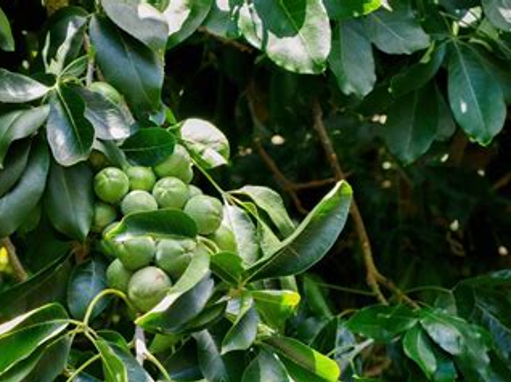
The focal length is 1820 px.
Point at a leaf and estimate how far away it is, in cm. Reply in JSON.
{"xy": [16, 196], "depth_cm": 160.0}
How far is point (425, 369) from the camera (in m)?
1.94
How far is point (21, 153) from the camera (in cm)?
160.7
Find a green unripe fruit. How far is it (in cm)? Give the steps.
Location: (148, 288)
Edges: (134, 305), (163, 272)
Size in the image = √((163 − 134)² + (305 − 272)²) = 44 px
Actual size ≈ 3.7 cm
Depth = focal length × actual size ÷ size in the image = 1820 × 3.7 ÷ 44 = 153.0 cm
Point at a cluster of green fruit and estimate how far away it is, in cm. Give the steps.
Location: (148, 252)
Edges: (135, 307), (175, 146)
Size in the image = √((175 − 135)² + (307 − 146)²) = 166 px
Actual size ≈ 14.1 cm
Depth = focal length × actual size ÷ size in the image = 1820 × 14.1 ÷ 166 = 154.6 cm
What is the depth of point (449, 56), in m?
2.07
